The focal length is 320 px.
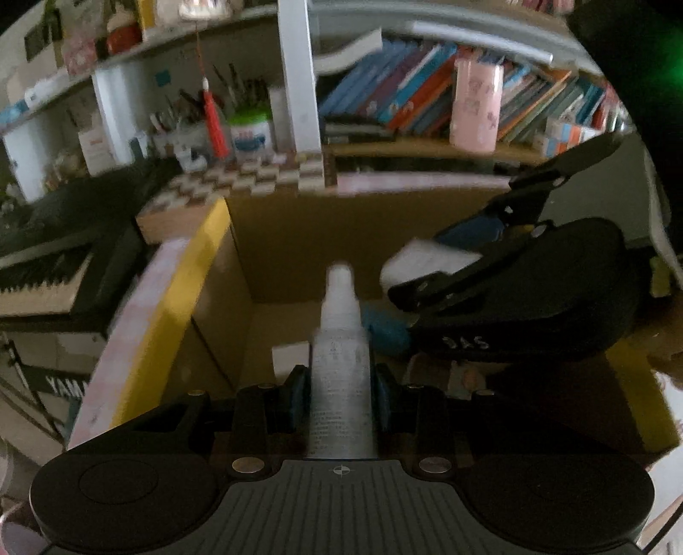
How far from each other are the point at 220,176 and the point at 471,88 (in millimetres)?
412

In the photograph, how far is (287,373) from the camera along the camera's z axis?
0.209 m

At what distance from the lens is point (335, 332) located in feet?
0.460

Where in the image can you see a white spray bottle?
(339, 376)

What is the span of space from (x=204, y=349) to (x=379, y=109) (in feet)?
1.634

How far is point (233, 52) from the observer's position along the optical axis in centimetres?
51.6

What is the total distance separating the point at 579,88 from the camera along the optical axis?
421 mm

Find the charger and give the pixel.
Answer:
(427, 260)

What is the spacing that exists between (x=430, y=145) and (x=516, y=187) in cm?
39.8

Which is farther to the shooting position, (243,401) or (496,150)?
(496,150)

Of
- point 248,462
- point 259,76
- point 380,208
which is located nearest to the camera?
point 248,462

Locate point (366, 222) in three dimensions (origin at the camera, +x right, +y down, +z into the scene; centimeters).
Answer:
(1.6, -5.3, 22.9)

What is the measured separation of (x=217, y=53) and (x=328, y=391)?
74.7 cm

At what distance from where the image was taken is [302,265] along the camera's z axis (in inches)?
10.12

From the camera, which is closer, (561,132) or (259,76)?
(561,132)

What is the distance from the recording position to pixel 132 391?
104mm

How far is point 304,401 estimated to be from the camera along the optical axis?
0.401 feet

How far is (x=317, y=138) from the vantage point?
454 mm

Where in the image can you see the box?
(298, 238)

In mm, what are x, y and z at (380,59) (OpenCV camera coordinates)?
(63, -398, 432)
